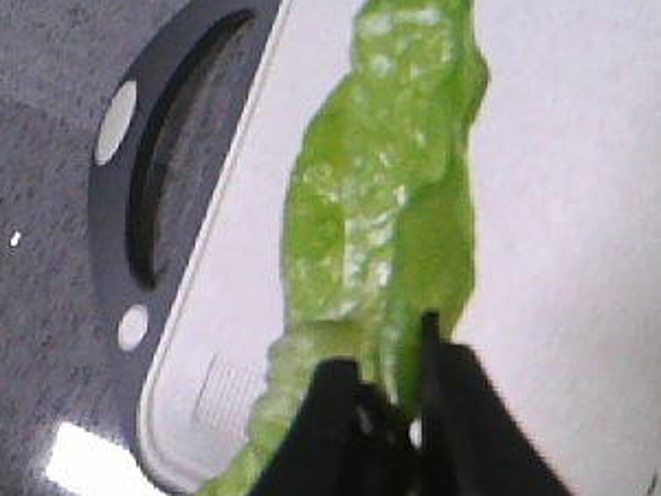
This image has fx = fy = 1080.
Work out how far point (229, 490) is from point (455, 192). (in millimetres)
43 mm.
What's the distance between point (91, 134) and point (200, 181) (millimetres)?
92 mm.
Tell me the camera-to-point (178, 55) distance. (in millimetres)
428 mm.
